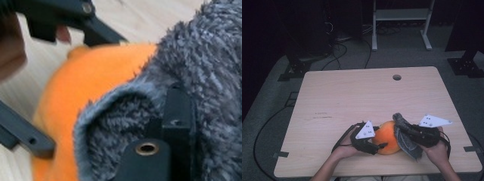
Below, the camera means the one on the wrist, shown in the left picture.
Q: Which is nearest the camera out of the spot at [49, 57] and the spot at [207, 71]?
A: spot at [207, 71]
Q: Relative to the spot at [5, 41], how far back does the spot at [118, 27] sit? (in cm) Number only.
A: 16.6
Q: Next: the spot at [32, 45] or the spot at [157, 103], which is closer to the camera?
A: spot at [157, 103]
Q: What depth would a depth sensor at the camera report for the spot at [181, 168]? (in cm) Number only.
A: 7.3
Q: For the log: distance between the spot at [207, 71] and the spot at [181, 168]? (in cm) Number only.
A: 3.0
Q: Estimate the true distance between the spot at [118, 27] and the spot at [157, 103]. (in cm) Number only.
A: 29.7
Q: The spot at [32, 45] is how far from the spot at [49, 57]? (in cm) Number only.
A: 4.0
